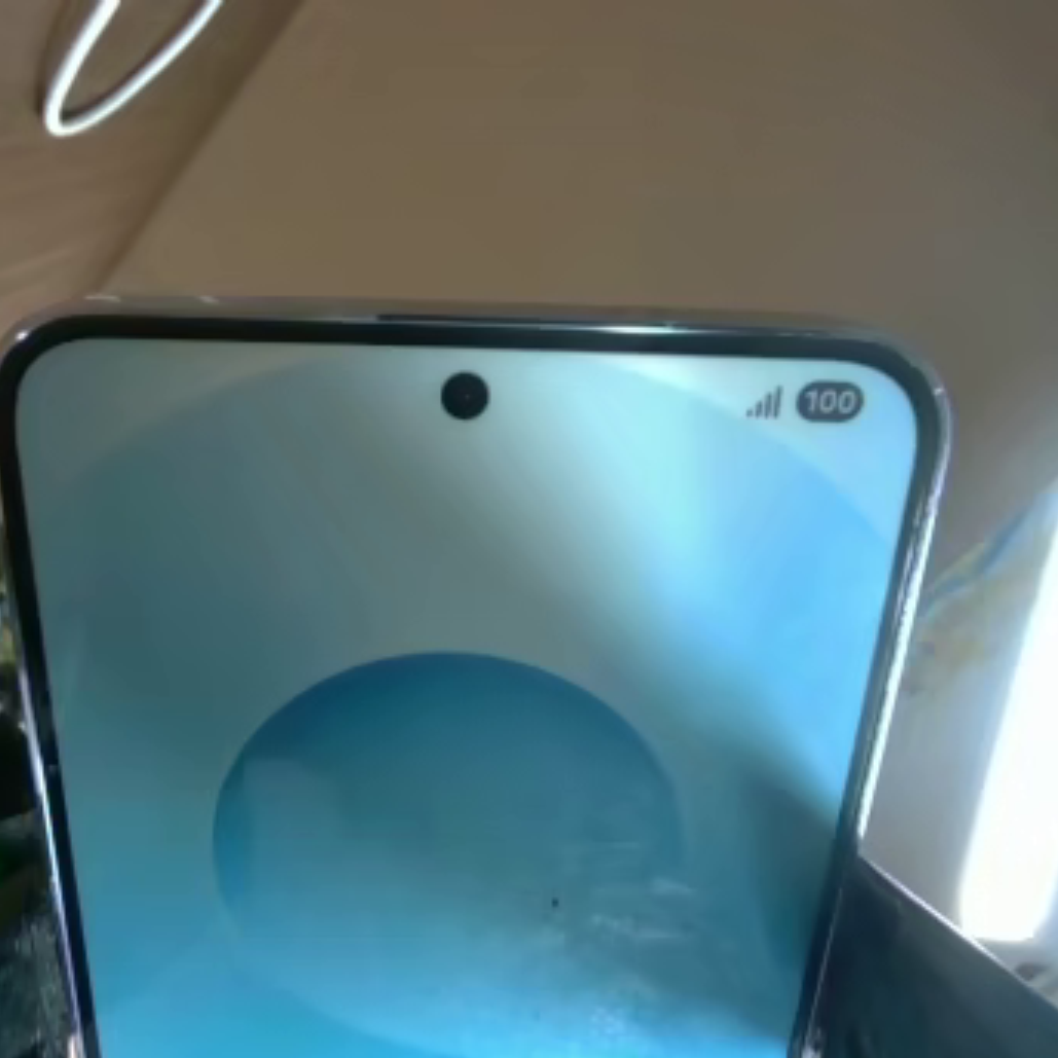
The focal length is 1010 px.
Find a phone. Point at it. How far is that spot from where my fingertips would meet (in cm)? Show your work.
Where the fingertips would meet: pixel (432, 913), depth ≈ 9.5 cm
Phone: pixel (464, 572), depth ≈ 8.3 cm
Forward = object depth - fingertip depth = 8.3 - 9.5 = -1.2 cm
Right of the fingertips ≈ 0.3 cm
Down from the fingertips ≈ -3.3 cm
Distance = √(forward² + right² + down²) = √((-1.2)² + 0.3² + (-3.3)²) = 3.5 cm
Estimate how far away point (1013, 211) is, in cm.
77.8
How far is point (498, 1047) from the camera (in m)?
0.100
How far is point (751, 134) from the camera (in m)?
0.784
